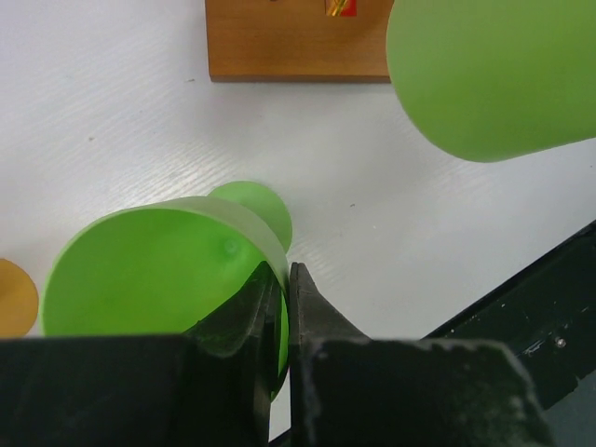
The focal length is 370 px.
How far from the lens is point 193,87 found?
295mm

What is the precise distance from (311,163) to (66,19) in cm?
22.0

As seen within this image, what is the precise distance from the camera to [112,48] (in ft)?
0.930

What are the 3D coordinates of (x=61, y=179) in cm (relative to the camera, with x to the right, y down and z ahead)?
(-19.1, -3.8, 28.6)

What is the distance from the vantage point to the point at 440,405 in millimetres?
30

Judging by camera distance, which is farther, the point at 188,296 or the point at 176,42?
the point at 176,42

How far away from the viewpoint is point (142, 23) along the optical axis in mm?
285

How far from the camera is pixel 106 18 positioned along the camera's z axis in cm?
28.1

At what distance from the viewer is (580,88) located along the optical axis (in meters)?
0.093

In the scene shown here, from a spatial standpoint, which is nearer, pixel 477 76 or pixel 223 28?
pixel 477 76

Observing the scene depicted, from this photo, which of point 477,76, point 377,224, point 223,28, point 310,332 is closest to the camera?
point 310,332

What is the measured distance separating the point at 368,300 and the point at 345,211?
0.277 ft

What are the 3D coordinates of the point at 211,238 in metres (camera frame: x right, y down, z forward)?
(-0.046, 0.006, 0.185)

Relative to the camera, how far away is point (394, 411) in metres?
0.030

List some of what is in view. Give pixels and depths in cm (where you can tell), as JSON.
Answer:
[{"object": "green wine glass", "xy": [159, 270]}, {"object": "tabletop", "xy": [113, 122], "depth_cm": 28.8}]

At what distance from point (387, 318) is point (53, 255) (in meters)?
0.292

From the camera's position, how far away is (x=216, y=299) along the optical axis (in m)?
0.185

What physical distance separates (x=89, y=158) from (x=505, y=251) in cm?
38.2
